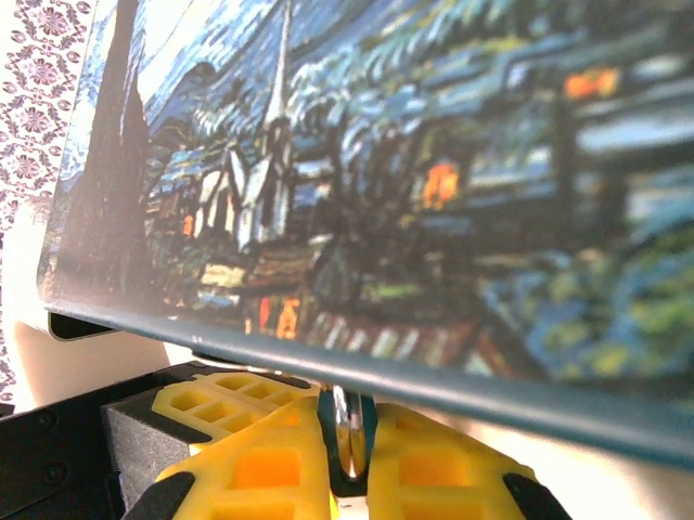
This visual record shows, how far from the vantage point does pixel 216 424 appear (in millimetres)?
114

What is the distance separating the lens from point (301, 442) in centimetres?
7.3

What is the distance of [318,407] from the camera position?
8.7 cm

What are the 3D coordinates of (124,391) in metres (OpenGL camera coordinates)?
(-0.074, -0.042, -0.140)

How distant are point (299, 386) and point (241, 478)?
0.075 m

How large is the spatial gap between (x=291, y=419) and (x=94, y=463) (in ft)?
0.283

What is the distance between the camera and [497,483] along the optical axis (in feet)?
0.198

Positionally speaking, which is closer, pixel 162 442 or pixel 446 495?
pixel 446 495

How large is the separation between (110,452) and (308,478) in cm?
9.8

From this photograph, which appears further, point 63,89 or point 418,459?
point 63,89

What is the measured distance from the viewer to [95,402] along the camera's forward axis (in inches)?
5.15

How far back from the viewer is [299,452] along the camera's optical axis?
7.0 centimetres

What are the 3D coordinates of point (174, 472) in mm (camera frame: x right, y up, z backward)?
(-26, -31, -63)

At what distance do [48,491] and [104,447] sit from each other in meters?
0.016

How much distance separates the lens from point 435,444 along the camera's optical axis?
0.072 meters

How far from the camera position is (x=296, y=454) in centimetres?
7.0

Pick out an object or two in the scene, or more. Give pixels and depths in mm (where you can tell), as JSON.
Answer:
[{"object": "padlock", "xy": [349, 439], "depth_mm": 74}, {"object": "painted box", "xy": [411, 184]}]

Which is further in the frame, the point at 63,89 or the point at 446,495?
the point at 63,89
